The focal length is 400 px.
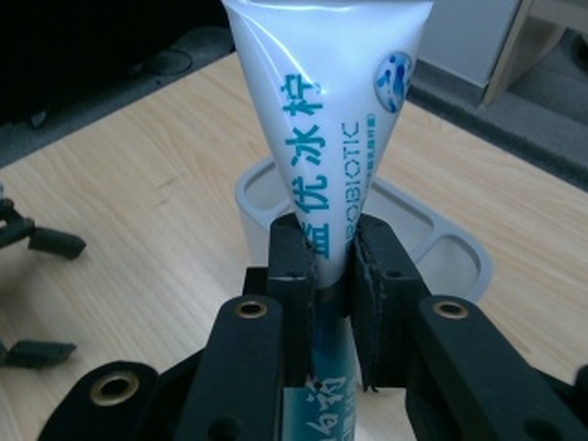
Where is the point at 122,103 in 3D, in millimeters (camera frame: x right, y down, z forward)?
(-648, -440, 1496)

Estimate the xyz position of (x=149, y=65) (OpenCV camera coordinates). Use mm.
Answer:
(-579, -623, 1591)

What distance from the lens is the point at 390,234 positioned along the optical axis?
93 millimetres

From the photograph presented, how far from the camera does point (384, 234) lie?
0.093 meters

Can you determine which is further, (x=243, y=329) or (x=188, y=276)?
(x=188, y=276)

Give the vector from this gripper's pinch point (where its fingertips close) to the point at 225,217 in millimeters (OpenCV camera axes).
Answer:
(-73, -9, 266)

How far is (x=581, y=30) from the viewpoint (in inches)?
43.97

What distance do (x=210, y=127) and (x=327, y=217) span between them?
40.8 cm

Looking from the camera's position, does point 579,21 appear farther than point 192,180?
Yes

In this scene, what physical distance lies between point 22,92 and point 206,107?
1.129 meters

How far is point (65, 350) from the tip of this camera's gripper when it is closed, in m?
0.256

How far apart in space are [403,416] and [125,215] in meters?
0.295

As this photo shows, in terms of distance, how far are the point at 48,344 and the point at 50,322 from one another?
0.147ft

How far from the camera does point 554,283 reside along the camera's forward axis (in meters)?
0.332

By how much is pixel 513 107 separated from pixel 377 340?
1.615 m

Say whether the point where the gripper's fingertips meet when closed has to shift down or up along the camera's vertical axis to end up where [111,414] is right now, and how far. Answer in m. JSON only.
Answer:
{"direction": "down", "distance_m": 0.019}

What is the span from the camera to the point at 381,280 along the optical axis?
0.074 m

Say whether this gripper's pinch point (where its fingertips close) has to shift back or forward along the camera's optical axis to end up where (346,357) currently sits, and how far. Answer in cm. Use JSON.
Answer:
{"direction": "back", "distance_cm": 1.7}

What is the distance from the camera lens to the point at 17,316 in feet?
1.048

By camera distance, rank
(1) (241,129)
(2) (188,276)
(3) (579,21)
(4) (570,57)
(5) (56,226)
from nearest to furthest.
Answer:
(2) (188,276) → (5) (56,226) → (1) (241,129) → (3) (579,21) → (4) (570,57)

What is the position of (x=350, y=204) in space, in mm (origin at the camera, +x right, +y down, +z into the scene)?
(11, -3, 80)

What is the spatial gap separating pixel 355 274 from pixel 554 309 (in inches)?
12.02

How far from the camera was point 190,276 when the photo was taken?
0.340 m

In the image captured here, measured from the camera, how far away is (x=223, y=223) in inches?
14.74

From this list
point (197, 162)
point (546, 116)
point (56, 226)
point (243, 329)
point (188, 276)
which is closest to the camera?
point (243, 329)

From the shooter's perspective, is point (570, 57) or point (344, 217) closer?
point (344, 217)

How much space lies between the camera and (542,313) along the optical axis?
315 mm
